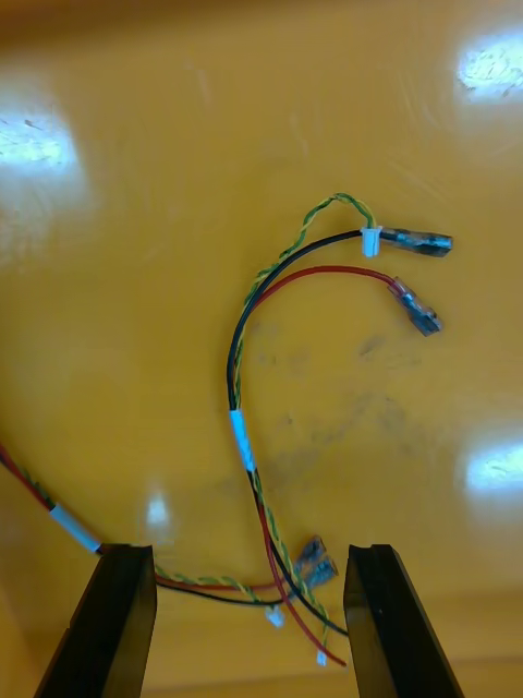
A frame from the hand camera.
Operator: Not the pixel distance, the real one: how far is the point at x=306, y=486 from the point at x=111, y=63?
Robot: About 15 cm
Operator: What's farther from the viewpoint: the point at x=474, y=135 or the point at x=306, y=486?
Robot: The point at x=306, y=486
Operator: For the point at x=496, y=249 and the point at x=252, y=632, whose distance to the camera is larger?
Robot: The point at x=252, y=632
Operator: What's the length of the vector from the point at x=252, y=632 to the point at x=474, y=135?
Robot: About 20 cm
